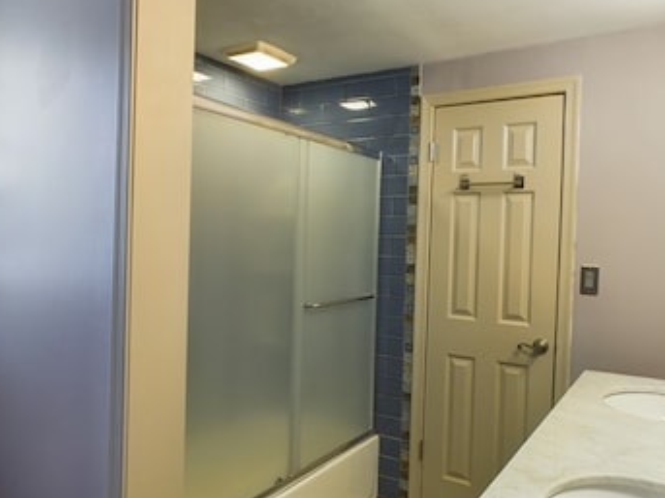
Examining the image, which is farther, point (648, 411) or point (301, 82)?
point (301, 82)

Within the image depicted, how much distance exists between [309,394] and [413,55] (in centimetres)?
161

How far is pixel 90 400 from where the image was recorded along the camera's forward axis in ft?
4.77

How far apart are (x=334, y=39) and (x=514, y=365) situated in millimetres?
1632

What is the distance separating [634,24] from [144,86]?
192 centimetres

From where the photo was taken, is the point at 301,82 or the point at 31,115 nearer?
the point at 31,115

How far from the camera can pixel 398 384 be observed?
2924 mm

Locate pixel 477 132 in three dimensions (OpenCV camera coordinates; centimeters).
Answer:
(67, -52, 278)

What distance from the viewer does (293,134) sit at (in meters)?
2.37

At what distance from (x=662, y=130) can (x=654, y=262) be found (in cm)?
51

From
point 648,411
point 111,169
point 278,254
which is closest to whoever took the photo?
point 111,169

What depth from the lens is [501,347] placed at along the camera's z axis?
8.64ft

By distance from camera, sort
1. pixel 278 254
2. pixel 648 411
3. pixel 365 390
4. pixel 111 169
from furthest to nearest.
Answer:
pixel 365 390, pixel 278 254, pixel 648 411, pixel 111 169

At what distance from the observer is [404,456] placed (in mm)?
2871

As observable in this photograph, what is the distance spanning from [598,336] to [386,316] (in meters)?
1.02

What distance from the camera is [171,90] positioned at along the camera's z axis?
60.2 inches

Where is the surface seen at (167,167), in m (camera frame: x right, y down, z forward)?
(-0.41, -0.19, 1.51)

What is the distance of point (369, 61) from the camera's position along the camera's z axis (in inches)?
115

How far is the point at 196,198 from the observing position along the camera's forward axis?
1883 millimetres

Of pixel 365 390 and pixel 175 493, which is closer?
pixel 175 493

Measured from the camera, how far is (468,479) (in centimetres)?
267

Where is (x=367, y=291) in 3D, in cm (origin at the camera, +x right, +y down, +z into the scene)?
(18, 23, 294)

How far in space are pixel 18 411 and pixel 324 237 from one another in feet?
4.52
